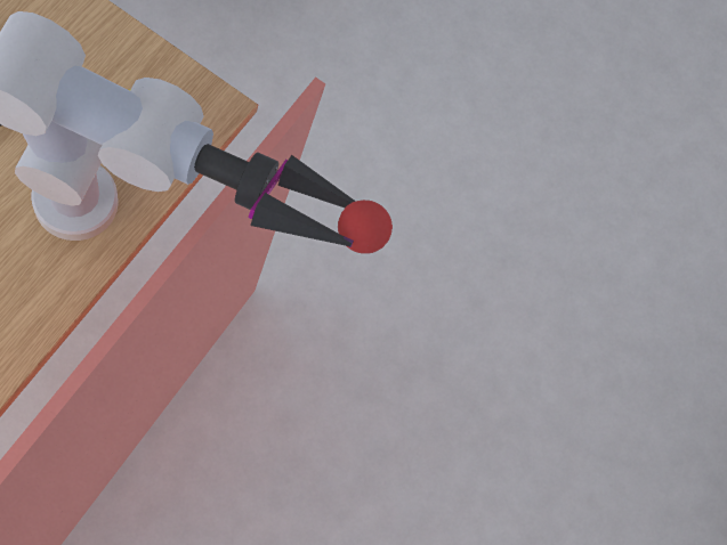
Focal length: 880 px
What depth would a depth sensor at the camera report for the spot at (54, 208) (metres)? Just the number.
1.35
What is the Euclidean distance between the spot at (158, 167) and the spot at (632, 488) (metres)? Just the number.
1.84
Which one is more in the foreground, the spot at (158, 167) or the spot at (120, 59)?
spot at (158, 167)
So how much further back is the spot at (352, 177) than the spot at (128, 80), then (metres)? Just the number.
1.08
